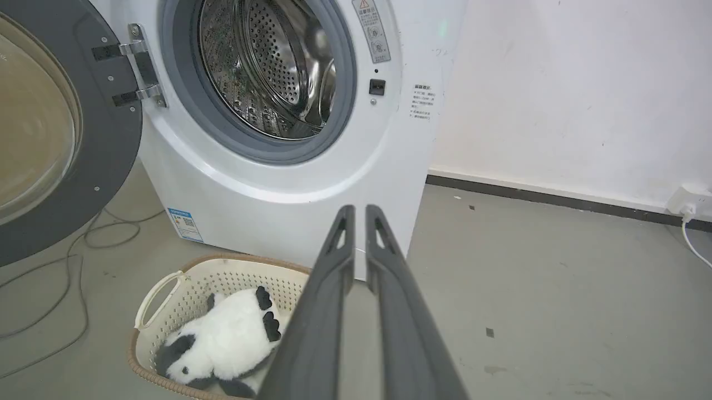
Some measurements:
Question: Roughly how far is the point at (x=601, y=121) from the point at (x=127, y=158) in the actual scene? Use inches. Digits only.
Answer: 47.0

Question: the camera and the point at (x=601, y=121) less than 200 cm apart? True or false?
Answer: True.

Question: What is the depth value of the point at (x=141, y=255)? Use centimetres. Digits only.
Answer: 72.8

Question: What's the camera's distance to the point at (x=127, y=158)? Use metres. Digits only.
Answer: 0.478

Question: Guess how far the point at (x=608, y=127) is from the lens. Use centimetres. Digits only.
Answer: 78.5

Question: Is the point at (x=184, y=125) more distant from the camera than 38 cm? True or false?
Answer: True.

